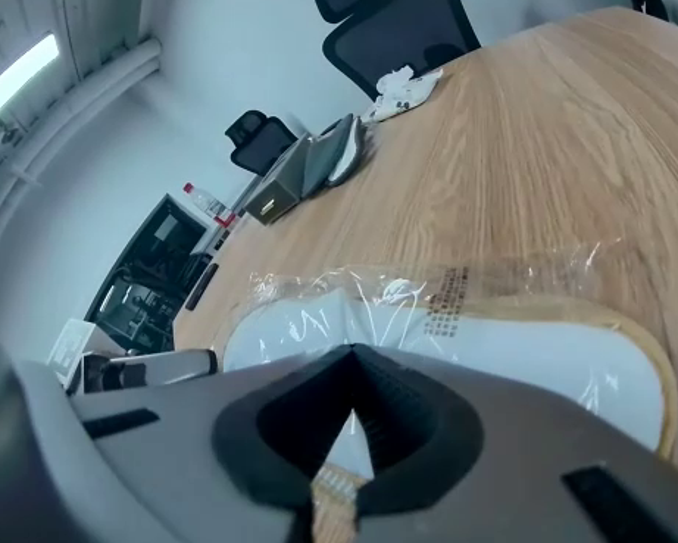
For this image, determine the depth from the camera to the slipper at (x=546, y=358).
It's about 8.3 cm away.
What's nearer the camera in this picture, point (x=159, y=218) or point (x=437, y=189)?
Point (x=437, y=189) is nearer the lens.
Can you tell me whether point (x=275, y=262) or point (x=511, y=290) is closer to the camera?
Point (x=511, y=290) is closest.
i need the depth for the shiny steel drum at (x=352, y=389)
No shiny steel drum in view, so I can't say.
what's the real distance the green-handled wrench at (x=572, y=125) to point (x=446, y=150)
I'd need a view that shows the green-handled wrench, and this one doesn't.
